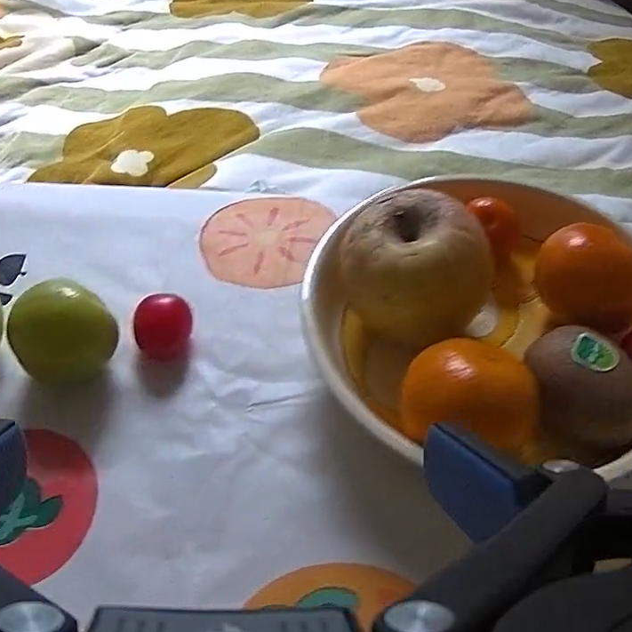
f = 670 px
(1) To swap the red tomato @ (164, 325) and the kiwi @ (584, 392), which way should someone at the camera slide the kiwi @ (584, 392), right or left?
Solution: Left
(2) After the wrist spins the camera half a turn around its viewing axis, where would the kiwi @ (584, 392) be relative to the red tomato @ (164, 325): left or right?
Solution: Left
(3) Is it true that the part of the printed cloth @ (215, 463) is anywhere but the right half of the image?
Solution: Yes
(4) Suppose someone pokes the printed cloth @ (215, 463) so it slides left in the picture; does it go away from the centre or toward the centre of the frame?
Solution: Away from the centre
